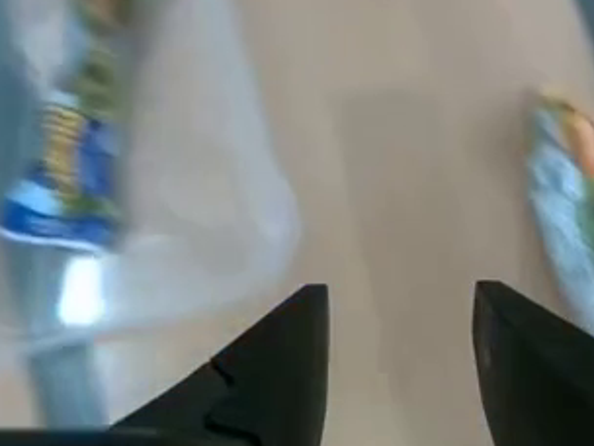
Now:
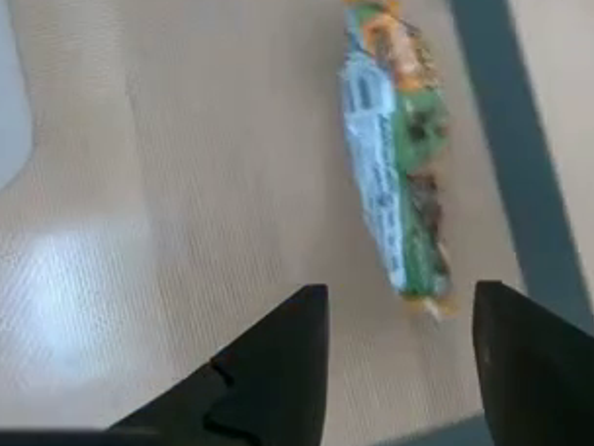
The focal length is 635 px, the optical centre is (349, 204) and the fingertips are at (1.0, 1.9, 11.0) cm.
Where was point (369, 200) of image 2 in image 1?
[565, 274]
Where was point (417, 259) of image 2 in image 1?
out of view
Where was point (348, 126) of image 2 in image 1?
[541, 210]
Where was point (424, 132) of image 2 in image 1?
out of view
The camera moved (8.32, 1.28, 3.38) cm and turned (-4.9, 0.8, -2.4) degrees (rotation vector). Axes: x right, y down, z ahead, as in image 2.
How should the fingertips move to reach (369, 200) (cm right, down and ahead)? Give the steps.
Match in image 1: (565, 274)
Lens distortion: small
Corrected for the turn = (565, 274) rotated by (4.9, -0.8, 2.4) degrees = (552, 228)
Disparity in x = 552 − 369 = 183 px
Pixels from centre = 552 − 349 = 203 px
Depth = (focal length × move right − pixels from centre × move ahead) ÷ disparity = (635 × 8.32 − 203 × 3.38) ÷ 183 = (5283.2 − 686.14) ÷ 183 = 4597.06 ÷ 183 = 25.1 cm
Right of the camera = (x − centre x) × depth ÷ focal length = (369 − 349) × 25.1 ÷ 635 = 0.8 cm
Down from the camera = (y − centre y) × depth ÷ focal length = (200 − 204) × 25.1 ÷ 635 = -0.2 cm
From the fingertips = (right, down, depth) − fingertips = (0.8, -0.2, 25.1) − (1.0, 1.9, 11.0) = (-0.2, -2.1, 14.1) cm
Is that point where the fingertips would close? no
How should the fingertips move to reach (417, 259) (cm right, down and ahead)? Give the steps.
Match in image 1: out of view, so can't triangulate
Depth ≈ 23.5 cm
Right of the camera = (x − centre x) × depth ÷ focal length = (417 − 349) × 23.5 ÷ 635 = 2.5 cm
Down from the camera = (y − centre y) × depth ÷ focal length = (259 − 204) × 23.5 ÷ 635 = 2.0 cm
From the fingertips = (right, down, depth) − fingertips = (2.5, 2.0, 23.5) − (1.0, 1.9, 11.0) = (1.5, 0.1, 12.5) cm
Is that point where the fingertips would close? no
